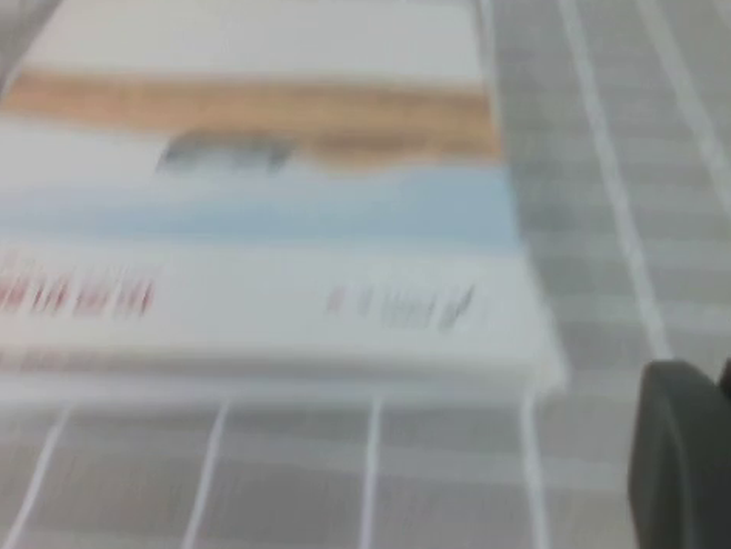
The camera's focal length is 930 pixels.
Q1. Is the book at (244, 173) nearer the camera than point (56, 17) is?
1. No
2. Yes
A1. 2

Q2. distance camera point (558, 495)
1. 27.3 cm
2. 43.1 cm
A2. 1

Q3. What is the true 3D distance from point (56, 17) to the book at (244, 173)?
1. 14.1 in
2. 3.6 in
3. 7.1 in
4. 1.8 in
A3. 3

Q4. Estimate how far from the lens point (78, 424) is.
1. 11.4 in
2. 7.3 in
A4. 1

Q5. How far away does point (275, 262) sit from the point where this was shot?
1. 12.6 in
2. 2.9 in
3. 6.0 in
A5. 1

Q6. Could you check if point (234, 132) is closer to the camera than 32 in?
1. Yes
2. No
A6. 1

